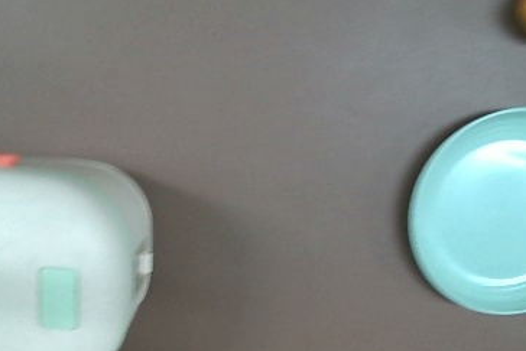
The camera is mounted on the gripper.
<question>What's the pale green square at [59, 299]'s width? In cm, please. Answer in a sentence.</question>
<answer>Side to side, the width of the pale green square at [59, 299] is about 2.8 cm.</answer>
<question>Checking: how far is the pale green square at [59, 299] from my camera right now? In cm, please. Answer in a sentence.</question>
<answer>Measured from the camera, the pale green square at [59, 299] is 38.1 cm away.</answer>
